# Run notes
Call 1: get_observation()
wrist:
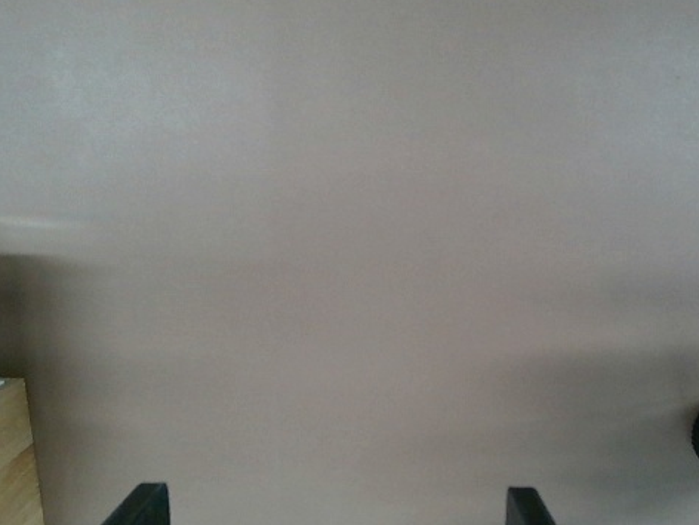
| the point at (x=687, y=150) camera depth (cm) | 52.3 |
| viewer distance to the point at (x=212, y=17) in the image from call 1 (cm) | 53.7 |
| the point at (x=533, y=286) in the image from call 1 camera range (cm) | 55.6 |
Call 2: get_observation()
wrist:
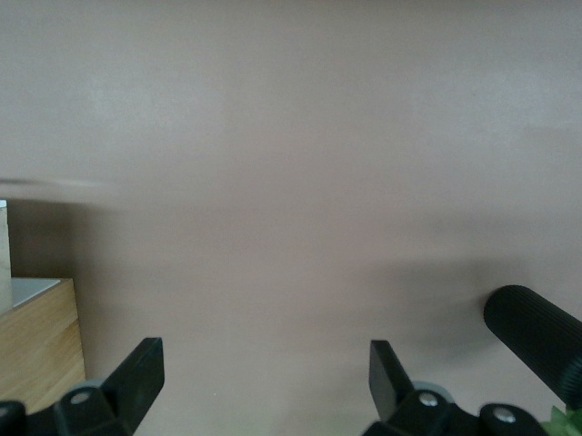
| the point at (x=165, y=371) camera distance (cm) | 62.9 |
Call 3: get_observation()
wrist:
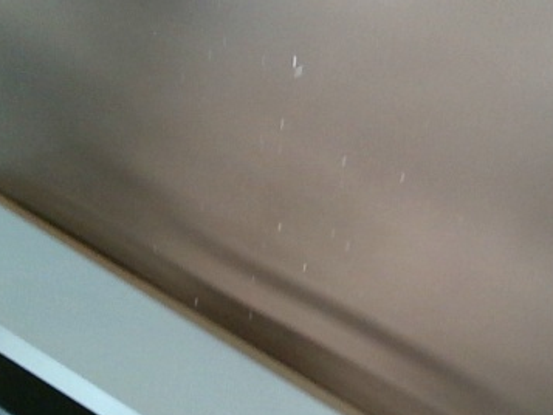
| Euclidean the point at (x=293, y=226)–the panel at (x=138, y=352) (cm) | 9.0 |
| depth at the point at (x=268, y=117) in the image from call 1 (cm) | 54.8 |
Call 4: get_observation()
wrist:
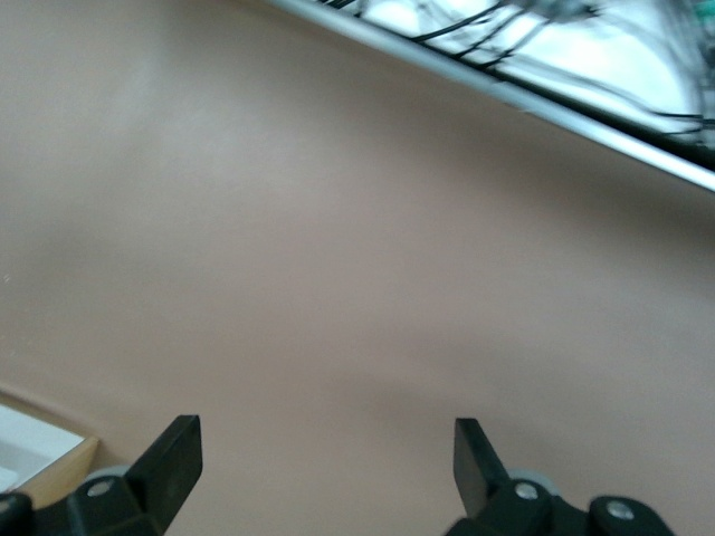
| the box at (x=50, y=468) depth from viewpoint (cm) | 43.9 |
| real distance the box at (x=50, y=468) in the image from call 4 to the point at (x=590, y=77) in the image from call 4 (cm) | 68.8 |
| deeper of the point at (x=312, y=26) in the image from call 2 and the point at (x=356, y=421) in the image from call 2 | point at (x=356, y=421) in the image from call 2 |
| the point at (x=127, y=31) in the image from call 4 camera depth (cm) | 47.9 |
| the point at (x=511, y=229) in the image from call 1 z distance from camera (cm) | 54.8 |
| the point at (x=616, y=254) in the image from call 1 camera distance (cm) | 54.4 |
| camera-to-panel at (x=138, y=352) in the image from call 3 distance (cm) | 27.2 |
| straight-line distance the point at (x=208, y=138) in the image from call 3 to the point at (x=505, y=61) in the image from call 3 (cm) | 13.4 |
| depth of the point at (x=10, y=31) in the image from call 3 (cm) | 31.8 |
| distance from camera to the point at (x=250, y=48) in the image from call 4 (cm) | 47.9 |
